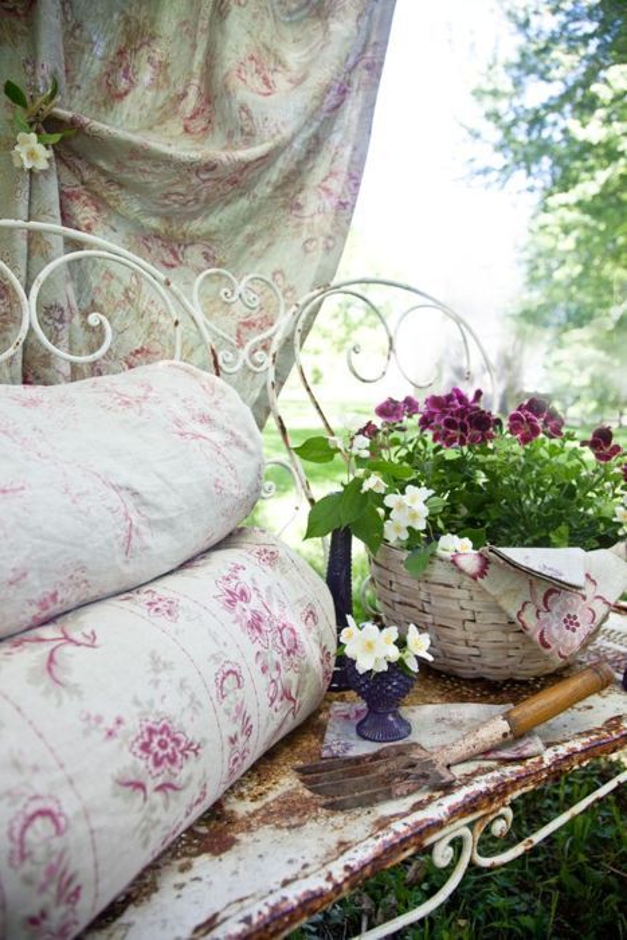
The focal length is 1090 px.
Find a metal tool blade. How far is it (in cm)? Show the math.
Position in the image: (384, 792)
Opposite edges: (322, 806), (453, 776)
Span in the image = √((453 − 322)² + (806 − 776)²) = 134 px
True span ≈ 10.7 cm
Depth = focal length × true span / span in the image = 1090 × 10.7 / 134 = 87.0 cm
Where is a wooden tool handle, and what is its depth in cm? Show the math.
Position in the image: (559, 697)
Opposite edges: (509, 725), (611, 668)
Span in the image = √((611 − 509)² + (725 − 668)²) = 117 px
True span ≈ 10.3 cm
Depth = focal length × true span / span in the image = 1090 × 10.3 / 117 = 96.0 cm
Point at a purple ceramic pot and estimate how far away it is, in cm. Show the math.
Position in the image: (381, 701)
Opposite edges: (353, 660), (391, 740)
Span in the image = √((391 − 353)² + (740 − 660)²) = 89 px
True span ≈ 7.9 cm
Depth = focal length × true span / span in the image = 1090 × 7.9 / 89 = 96.8 cm
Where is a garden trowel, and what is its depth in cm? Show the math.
Position in the image: (437, 764)
Opposite edges: (313, 791), (611, 681)
Span in the image = √((611 − 313)² + (791 − 681)²) = 318 px
True span ≈ 26.5 cm
Depth = focal length × true span / span in the image = 1090 × 26.5 / 318 = 90.8 cm
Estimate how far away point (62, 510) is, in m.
0.80
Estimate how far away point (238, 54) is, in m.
1.38
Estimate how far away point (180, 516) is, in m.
0.91
